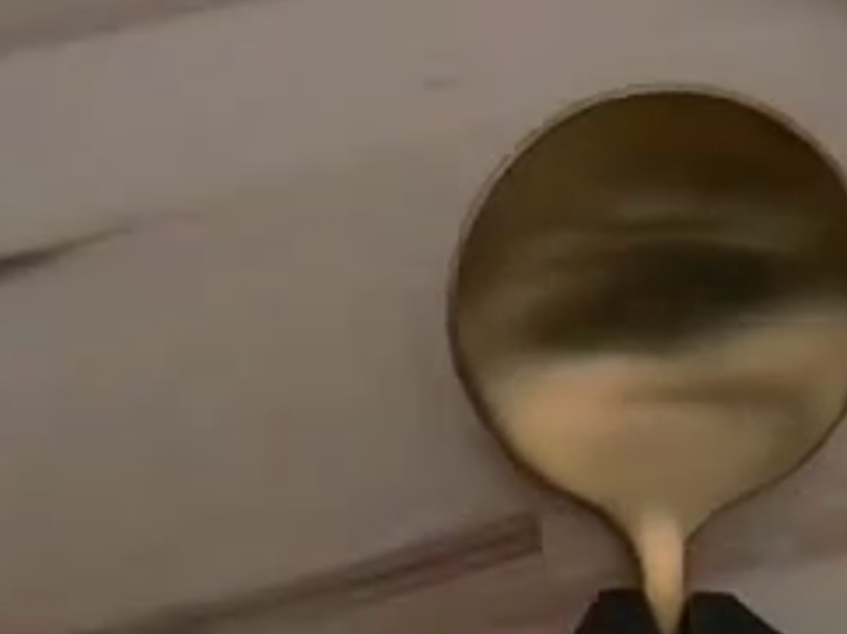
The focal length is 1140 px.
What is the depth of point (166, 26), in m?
0.12
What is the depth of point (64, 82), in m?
0.12
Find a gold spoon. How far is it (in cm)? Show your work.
Position in the image: (663, 292)
Edge pixels: (536, 473), (793, 128)
Span in the image = √((793 - 536)² + (473 - 128)²) = 430 px
True span ≈ 4.1 cm
Distance = focal length × true span / span in the image = 1140 × 4.1 / 430 = 10.9 cm
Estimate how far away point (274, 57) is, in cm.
11.7
